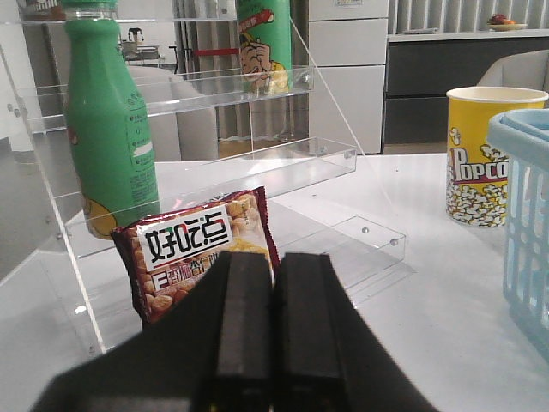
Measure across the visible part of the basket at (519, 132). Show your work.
Physical size ≈ 19.8 cm
Opposite edges: (518, 110), (518, 325)
Apparent size = 325 − 110 = 215 px
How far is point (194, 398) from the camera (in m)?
0.06
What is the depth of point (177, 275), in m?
0.34
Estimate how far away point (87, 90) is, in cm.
33.2
